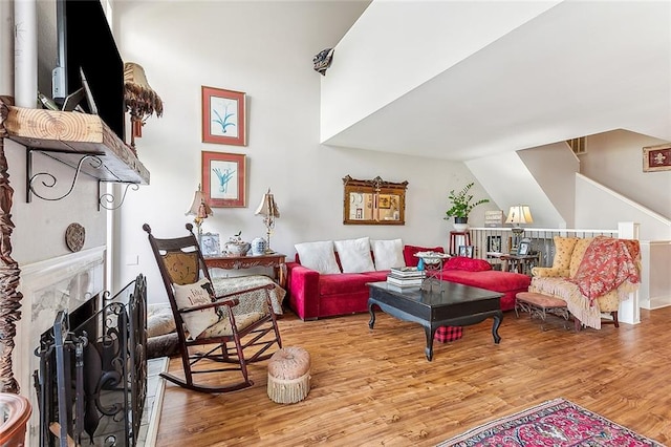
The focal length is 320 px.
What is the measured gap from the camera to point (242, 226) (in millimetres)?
4270

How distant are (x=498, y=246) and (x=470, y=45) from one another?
449 centimetres

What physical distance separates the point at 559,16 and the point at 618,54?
0.73 metres

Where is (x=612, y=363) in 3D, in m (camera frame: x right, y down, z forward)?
(2.31, 1.16, 2.67)

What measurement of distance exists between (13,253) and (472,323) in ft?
10.0

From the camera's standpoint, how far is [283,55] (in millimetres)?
4504

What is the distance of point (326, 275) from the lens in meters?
4.21

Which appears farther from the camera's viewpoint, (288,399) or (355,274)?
(355,274)

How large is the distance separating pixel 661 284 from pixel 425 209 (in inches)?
135

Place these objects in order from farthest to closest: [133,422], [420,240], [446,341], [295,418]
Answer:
[420,240] > [446,341] > [295,418] > [133,422]

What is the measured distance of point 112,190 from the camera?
3502 mm

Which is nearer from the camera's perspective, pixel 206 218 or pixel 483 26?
pixel 483 26

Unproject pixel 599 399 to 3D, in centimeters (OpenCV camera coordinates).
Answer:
(175, 116, 213)

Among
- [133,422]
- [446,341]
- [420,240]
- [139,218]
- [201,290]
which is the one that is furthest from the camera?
[420,240]

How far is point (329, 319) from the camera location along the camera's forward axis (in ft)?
12.7

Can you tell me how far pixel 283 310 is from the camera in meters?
4.19

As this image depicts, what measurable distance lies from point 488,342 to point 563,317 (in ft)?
5.01

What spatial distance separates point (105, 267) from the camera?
218cm

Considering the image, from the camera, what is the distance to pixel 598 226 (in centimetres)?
564

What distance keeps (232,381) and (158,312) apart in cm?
161

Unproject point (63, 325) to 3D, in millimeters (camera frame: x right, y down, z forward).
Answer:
(-883, 332, 1043)

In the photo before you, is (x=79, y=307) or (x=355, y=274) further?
(x=355, y=274)

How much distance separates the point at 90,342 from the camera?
125cm
